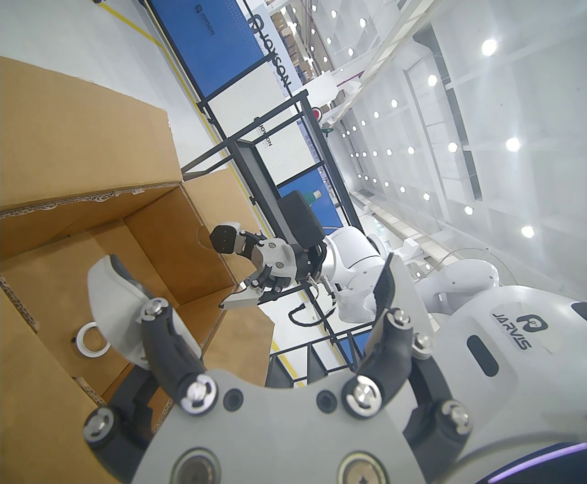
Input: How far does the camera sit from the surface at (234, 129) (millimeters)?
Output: It's about 2821 millimeters away.
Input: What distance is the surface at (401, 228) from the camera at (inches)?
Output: Depth: 245.7 inches.
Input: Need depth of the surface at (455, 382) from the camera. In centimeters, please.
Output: I'd say 30.7 centimeters.
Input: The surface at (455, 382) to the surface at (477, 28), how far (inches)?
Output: I get 208.0 inches.
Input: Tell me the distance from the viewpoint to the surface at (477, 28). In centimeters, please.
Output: Roughly 295.1 centimeters.
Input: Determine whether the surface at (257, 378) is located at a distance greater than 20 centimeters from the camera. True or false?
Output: true
